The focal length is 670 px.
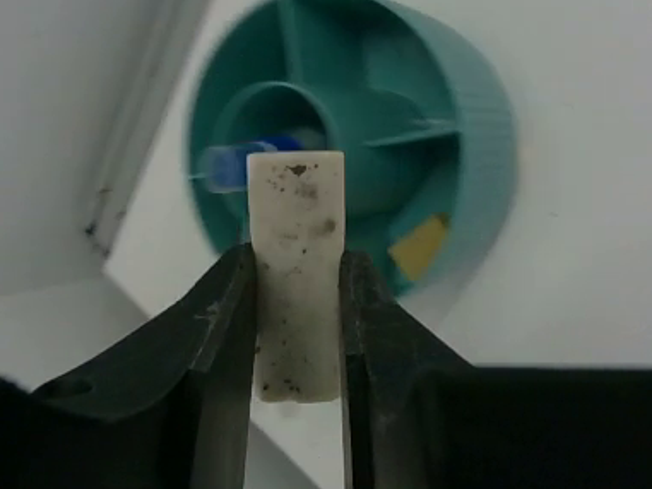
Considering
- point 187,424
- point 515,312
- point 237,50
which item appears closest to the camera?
point 187,424

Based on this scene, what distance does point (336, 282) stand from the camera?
13.8 centimetres

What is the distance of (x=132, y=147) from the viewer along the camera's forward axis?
513 millimetres

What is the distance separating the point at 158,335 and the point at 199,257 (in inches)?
14.66

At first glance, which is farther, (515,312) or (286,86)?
(515,312)

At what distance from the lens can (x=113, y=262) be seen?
514 mm

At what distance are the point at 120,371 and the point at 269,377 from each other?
61mm

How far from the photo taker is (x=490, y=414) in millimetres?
36

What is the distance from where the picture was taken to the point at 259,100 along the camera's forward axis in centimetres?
27.2

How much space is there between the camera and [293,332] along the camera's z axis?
14.0cm

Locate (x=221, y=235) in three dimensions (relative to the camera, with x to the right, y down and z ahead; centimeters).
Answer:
(-5.2, -0.5, 33.3)

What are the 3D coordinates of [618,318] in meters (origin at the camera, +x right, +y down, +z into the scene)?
(0.139, 0.035, 0.320)

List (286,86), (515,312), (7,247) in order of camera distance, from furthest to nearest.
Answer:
1. (7,247)
2. (515,312)
3. (286,86)

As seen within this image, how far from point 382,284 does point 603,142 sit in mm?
232

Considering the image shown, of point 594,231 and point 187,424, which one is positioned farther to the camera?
point 594,231

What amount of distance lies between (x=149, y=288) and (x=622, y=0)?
0.360m

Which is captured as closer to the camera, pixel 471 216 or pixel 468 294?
pixel 471 216

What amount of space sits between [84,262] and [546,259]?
437 mm

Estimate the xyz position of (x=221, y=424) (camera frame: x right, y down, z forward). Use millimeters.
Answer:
(-17, 28, 108)

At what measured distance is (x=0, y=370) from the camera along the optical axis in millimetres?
511

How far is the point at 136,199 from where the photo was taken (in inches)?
19.41

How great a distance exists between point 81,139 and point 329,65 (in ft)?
0.951

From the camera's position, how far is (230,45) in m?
0.308
